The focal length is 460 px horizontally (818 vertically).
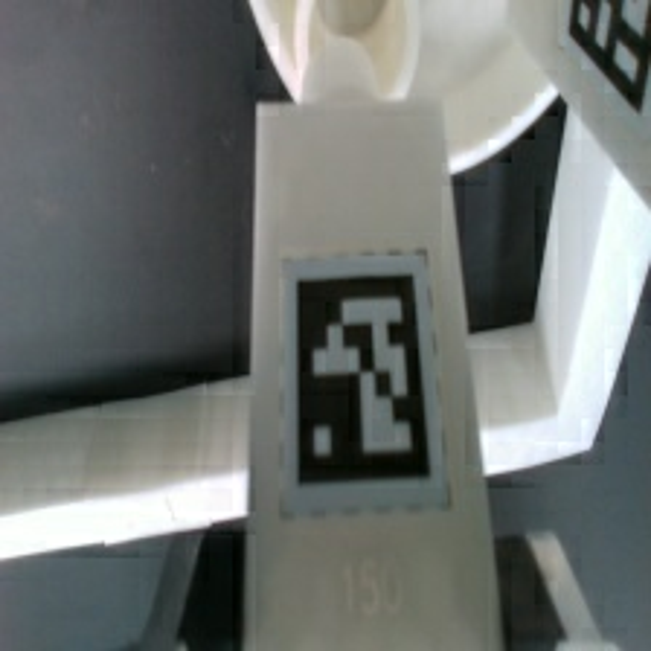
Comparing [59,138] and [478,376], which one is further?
[478,376]

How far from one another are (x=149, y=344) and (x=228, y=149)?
0.072m

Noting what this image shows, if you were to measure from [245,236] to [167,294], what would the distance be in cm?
3.9

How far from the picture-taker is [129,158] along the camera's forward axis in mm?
167

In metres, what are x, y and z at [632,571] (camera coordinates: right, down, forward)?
(0.209, 0.098, 0.318)

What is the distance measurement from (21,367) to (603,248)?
238mm

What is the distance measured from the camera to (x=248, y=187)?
0.572ft

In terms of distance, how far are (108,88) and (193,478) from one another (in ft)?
0.317

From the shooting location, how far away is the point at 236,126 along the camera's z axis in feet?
0.537

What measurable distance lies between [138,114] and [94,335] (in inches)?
2.84

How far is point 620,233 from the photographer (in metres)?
0.148

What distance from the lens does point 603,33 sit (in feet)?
0.282

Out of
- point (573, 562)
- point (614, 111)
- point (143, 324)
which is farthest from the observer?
point (573, 562)

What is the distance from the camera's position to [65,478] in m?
0.209

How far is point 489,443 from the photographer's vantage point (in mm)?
194

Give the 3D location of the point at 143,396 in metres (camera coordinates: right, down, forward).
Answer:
(-0.090, 0.021, 0.221)

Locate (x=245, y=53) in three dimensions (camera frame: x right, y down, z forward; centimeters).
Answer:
(-2.8, -5.0, 15.2)

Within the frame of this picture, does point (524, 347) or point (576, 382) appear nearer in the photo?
point (576, 382)

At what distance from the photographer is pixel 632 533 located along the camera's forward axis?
0.970 ft

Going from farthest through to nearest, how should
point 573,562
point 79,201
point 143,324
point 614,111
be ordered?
point 573,562 > point 143,324 > point 79,201 > point 614,111

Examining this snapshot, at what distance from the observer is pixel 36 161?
166 mm

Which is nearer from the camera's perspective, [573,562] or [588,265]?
[588,265]

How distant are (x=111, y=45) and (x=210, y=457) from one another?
0.103m
